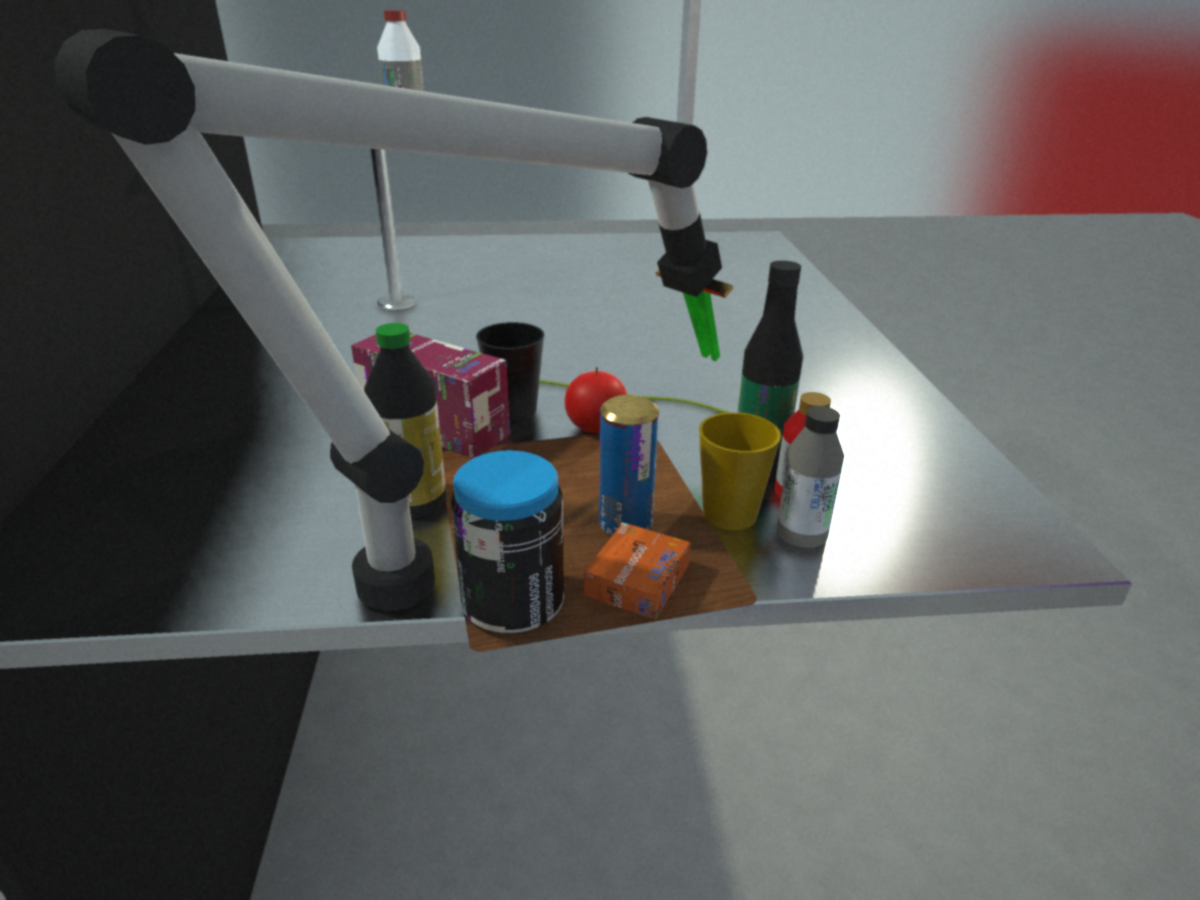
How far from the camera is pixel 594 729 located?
68.19 inches

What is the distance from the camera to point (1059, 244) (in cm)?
487.1

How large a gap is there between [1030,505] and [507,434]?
0.573 m

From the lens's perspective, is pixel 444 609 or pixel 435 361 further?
pixel 435 361

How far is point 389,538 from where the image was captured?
2.172 feet

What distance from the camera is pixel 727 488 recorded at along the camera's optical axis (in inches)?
29.96

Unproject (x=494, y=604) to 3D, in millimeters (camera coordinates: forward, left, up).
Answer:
(643, 85, -124)

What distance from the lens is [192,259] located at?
1264 millimetres

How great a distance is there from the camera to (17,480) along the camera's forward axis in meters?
0.814

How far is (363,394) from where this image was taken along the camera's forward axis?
1.961 ft

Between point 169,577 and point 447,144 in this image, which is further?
point 169,577

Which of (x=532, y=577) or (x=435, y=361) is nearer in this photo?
(x=532, y=577)

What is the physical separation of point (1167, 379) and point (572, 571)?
11.385ft

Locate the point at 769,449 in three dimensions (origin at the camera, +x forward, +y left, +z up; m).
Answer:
(0.739, -0.156, 0.000)

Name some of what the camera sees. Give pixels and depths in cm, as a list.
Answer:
- can (627,462): 72.7 cm
- bottle (409,411): 74.2 cm

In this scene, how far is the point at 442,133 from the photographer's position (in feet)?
1.782

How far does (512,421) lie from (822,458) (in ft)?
1.315

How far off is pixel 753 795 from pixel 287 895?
884mm
